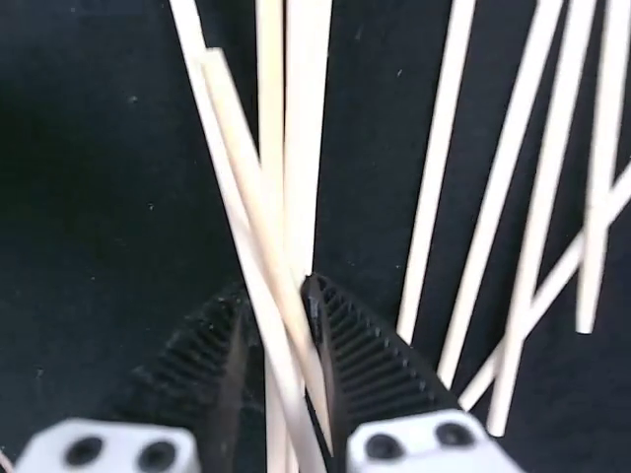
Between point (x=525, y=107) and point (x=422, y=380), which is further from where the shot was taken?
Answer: point (x=525, y=107)
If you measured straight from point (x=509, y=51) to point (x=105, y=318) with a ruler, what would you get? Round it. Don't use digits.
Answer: sixteen centimetres
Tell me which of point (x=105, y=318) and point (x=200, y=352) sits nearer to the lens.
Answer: point (x=200, y=352)
